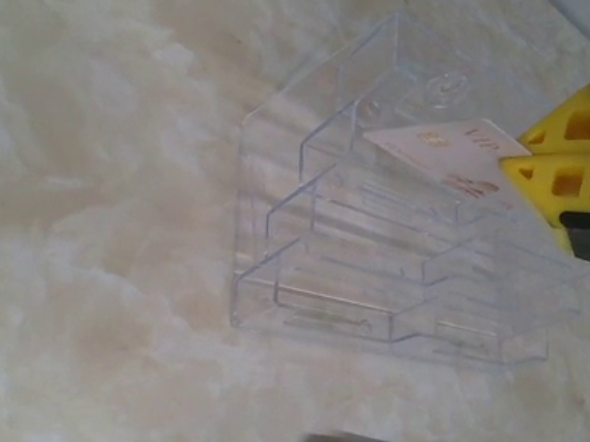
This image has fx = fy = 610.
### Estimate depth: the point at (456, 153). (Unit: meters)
Looks like 0.227 m.

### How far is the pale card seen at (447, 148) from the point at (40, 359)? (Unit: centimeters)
Just about 16.4 cm.

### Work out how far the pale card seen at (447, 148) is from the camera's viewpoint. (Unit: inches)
Maybe 8.9 in.

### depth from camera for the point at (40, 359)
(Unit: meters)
Its depth is about 0.207 m.

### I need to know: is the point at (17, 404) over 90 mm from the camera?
Yes.

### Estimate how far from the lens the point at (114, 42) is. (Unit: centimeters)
About 26.3 cm.

